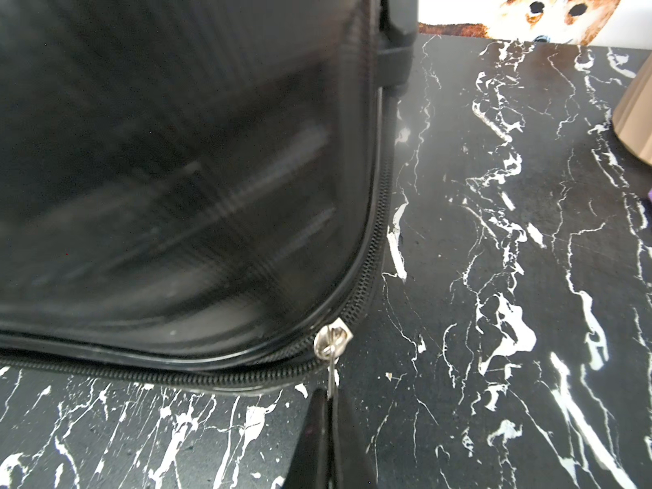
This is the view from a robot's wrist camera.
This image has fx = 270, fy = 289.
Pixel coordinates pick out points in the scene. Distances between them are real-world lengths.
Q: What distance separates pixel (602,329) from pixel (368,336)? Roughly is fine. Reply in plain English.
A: The 3D distance between pixel (602,329) and pixel (368,336) comes to 165 millimetres.
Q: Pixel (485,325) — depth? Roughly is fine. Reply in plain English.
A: Along the camera's viewing axis, pixel (485,325) is 193 millimetres out.
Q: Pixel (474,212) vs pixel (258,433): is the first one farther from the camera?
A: Yes
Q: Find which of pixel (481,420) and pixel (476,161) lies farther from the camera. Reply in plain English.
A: Looking at pixel (481,420) and pixel (476,161), the one further back is pixel (476,161).
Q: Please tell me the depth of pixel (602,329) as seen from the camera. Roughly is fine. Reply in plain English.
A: The range from the camera to pixel (602,329) is 185 millimetres.
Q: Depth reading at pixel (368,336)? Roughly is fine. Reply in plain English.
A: Judging by eye, pixel (368,336) is 196 millimetres from the camera.
